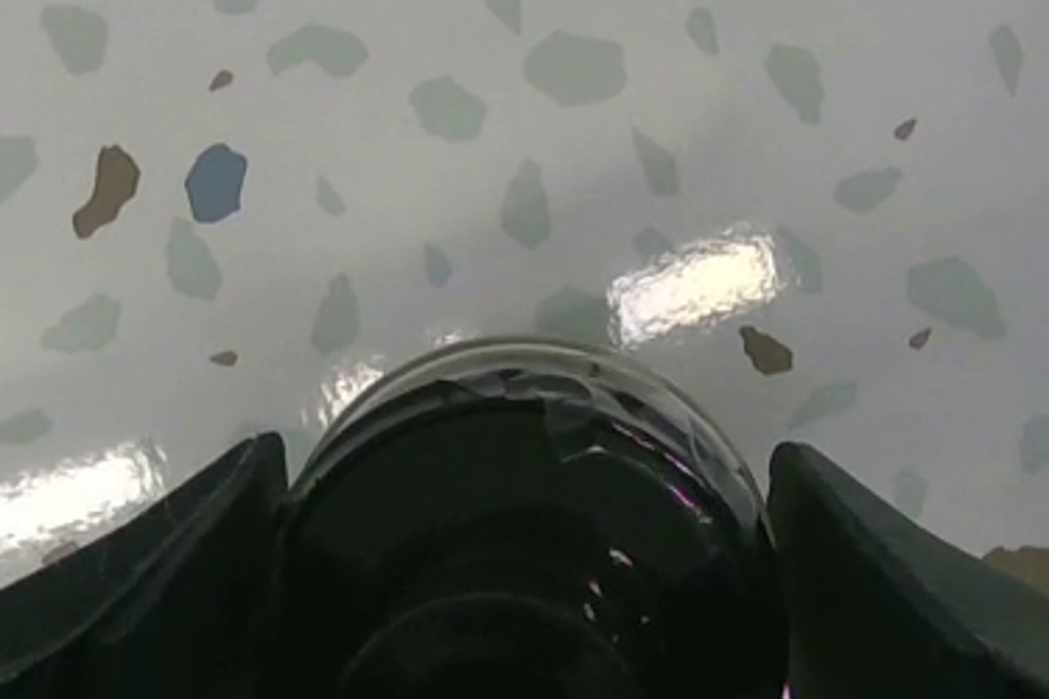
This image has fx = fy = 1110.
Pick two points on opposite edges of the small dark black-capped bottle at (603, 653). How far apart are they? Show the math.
True size ≈ 5.3 cm
Edge pixels: (276, 604), (782, 680)
Size in pixels = √((782 - 276)² + (680 - 604)²) = 512 px
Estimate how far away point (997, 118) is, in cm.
22.0
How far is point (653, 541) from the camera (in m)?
0.11
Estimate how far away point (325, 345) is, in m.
0.22
